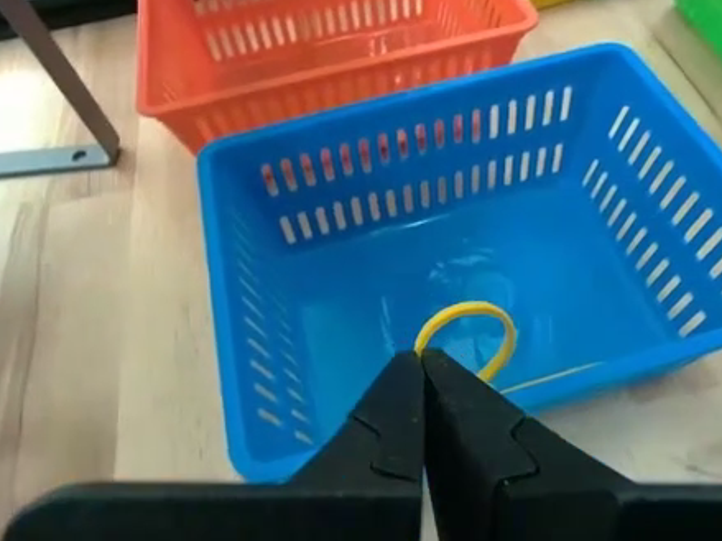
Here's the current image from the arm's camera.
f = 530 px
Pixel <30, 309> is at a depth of 221 millimeters.
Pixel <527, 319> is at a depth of 190 millimeters.
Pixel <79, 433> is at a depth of 189 millimeters.
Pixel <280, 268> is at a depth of 209 millimeters.
